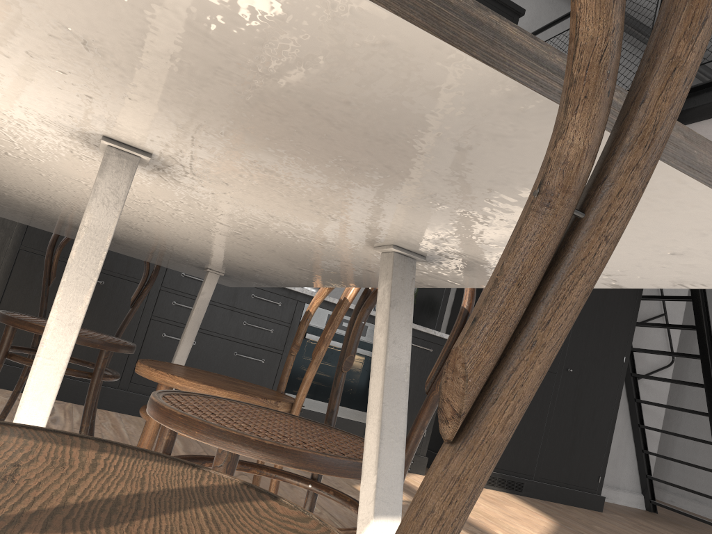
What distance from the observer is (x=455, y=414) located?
264 millimetres

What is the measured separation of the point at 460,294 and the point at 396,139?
454cm

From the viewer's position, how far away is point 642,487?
19.0 ft

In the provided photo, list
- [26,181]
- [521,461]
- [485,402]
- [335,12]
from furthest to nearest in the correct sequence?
[521,461] → [26,181] → [335,12] → [485,402]

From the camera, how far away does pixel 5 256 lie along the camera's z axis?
313cm

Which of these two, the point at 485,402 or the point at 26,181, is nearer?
the point at 485,402

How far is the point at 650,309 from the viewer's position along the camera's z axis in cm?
592

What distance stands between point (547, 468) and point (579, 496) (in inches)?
14.7

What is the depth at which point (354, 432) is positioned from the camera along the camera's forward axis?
3929 mm

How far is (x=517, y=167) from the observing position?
444 mm

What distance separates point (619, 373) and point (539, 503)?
1.30m

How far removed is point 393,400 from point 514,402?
0.49 metres

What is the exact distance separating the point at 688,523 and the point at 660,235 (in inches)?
249

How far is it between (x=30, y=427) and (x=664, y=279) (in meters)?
0.63

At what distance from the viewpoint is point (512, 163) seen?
437mm

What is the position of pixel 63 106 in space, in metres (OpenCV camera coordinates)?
(-0.29, -0.16, 0.60)

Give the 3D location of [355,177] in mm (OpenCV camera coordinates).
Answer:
(0, -88, 573)

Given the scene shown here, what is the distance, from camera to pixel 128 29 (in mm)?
393

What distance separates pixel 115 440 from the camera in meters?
2.66

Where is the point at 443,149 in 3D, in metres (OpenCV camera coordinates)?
(0.06, -0.09, 0.45)

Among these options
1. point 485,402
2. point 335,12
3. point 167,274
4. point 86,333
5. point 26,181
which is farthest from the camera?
point 167,274

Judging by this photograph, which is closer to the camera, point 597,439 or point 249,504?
point 249,504

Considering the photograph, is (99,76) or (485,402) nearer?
(485,402)
